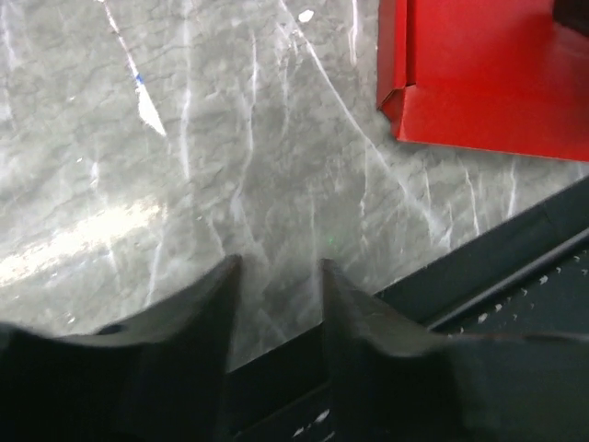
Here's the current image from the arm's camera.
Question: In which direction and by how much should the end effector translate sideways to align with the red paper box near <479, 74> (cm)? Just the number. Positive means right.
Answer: 8.7

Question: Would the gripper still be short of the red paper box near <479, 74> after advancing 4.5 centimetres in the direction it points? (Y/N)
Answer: Y

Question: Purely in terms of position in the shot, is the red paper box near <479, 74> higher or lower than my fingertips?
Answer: higher

